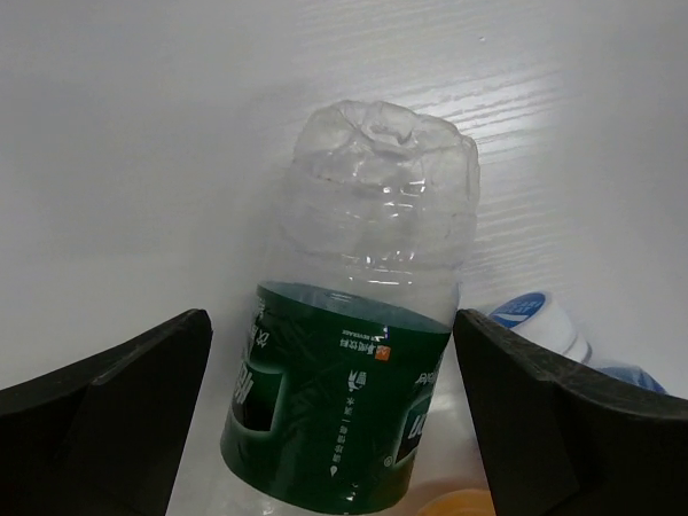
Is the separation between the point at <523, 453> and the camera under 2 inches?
No.
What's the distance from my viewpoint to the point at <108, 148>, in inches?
6.9 inches.
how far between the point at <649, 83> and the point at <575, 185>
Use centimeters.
5.5 centimeters.
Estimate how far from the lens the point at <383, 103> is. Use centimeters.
17.6 centimeters.
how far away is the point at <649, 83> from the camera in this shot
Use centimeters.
19.0 centimeters.
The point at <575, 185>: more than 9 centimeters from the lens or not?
Yes.
